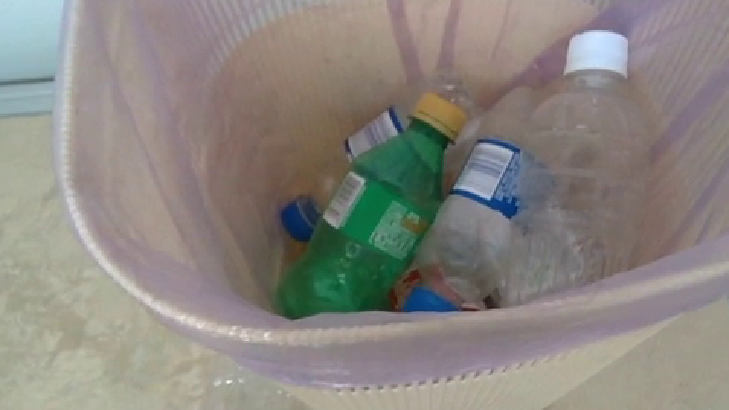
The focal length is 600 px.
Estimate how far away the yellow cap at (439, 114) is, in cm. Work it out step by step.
True span ≈ 2.9 cm
Edge pixels: (418, 101), (461, 127)
Span in the image = √((461 - 418)² + (127 - 101)²) = 50 px
Distance from the camera = focal length × true span / span in the image = 600 × 2.9 / 50 = 34.8 cm
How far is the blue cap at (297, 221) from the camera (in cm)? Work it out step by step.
True span ≈ 2.9 cm
Edge pixels: (287, 232), (316, 203)
Span in the image = √((316 - 287)² + (232 - 203)²) = 41 px
Distance from the camera = focal length × true span / span in the image = 600 × 2.9 / 41 = 42.4 cm
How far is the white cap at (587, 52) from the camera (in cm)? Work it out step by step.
True span ≈ 2.9 cm
Edge pixels: (567, 51), (626, 54)
Span in the image = √((626 - 567)² + (54 - 51)²) = 59 px
Distance from the camera = focal length × true span / span in the image = 600 × 2.9 / 59 = 29.5 cm
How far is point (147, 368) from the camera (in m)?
0.458
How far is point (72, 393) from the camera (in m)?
0.452
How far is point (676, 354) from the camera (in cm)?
43.8
